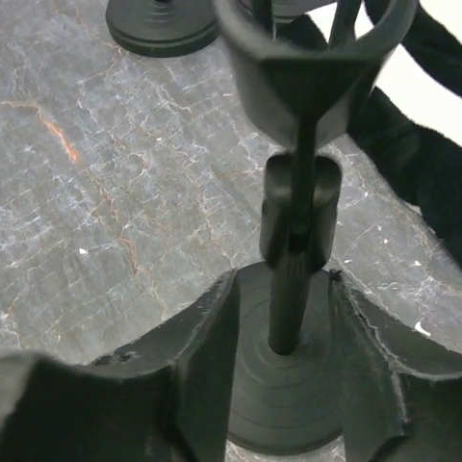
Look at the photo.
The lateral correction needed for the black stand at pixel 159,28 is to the left.
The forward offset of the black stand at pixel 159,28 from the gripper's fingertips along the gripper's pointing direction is 29.7 cm.
